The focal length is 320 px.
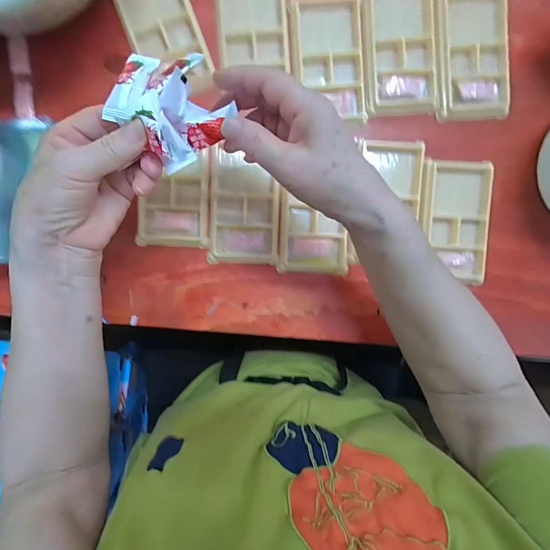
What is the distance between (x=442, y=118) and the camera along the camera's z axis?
384 millimetres

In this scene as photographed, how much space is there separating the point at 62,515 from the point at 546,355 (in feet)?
1.786

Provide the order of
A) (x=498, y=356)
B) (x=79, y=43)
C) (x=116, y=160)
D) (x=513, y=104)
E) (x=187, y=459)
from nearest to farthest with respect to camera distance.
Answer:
(x=116, y=160) < (x=187, y=459) < (x=498, y=356) < (x=79, y=43) < (x=513, y=104)

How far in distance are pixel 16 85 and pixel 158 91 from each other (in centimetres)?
24.8

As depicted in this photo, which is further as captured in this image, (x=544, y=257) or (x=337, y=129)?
(x=544, y=257)

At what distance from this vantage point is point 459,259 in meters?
0.386

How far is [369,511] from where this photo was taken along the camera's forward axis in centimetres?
21.1

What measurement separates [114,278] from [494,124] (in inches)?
18.42

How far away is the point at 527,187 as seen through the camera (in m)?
0.396

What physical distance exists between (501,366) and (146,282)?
1.143 feet

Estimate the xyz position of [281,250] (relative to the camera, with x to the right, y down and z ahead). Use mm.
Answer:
(5, -28, 364)

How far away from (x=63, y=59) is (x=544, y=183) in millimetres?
557

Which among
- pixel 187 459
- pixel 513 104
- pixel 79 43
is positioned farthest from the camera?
pixel 513 104

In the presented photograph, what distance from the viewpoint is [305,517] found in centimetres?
20.4

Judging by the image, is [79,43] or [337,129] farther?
[79,43]

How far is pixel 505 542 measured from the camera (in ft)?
0.629

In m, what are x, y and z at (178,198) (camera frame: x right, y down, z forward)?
(-0.110, -0.086, 0.350)

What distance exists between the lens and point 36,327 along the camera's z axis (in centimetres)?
22.9

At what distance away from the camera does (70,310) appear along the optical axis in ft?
0.792

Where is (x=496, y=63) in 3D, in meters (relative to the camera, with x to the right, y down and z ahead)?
(0.244, -0.236, 0.387)

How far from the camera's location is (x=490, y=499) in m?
0.215

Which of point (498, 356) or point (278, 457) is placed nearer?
point (278, 457)
